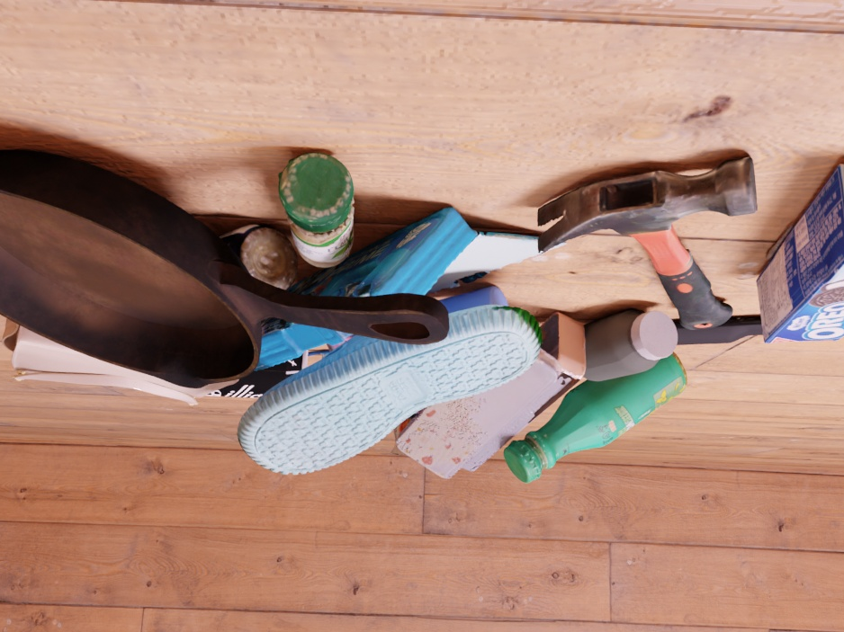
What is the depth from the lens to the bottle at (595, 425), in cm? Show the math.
Edge pixels: (510, 470), (679, 358)
Real size parallel to the image plane ≈ 21.2 cm
Apparent size = √((679 - 510)² + (470 - 358)²) = 203 px
Focal length ≈ 830 px
Distance = focal length · real size / apparent size = 830 · 21.2 / 203 = 86.7 cm
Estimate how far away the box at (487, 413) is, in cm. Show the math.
Edge pixels: (405, 454), (583, 323)
Real size parallel to the image plane ≈ 22.3 cm
Apparent size = √((583 - 405)² + (454 - 323)²) = 221 px
Distance = focal length · real size / apparent size = 830 · 22.3 / 221 = 83.8 cm
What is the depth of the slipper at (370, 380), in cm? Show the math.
Edge pixels: (244, 451), (529, 313)
Real size parallel to the image plane ≈ 26.6 cm
Apparent size = √((529 - 244)² + (451 - 313)²) = 317 px
Distance = focal length · real size / apparent size = 830 · 26.6 / 317 = 69.6 cm
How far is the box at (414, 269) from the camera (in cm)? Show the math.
Edge pixels: (257, 365), (538, 238)
Real size parallel to the image plane ≈ 23.6 cm
Apparent size = √((538 - 257)² + (365 - 238)²) = 308 px
Distance = focal length · real size / apparent size = 830 · 23.6 / 308 = 63.6 cm
